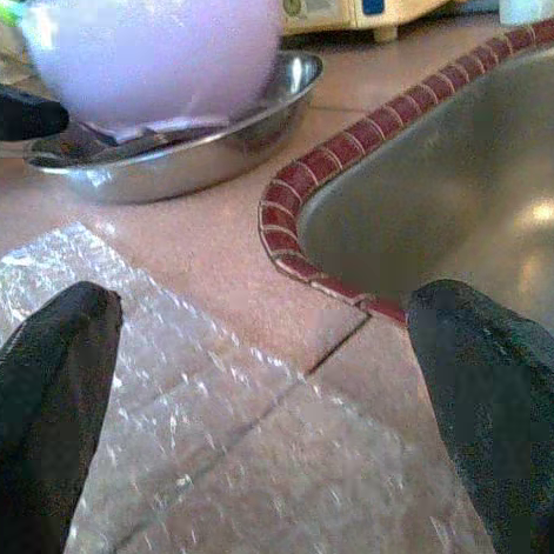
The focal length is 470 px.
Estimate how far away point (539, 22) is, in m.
0.33
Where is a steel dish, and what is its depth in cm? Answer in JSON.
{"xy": [207, 148], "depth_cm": 22.0}
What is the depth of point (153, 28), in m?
0.21
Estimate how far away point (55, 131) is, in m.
0.25
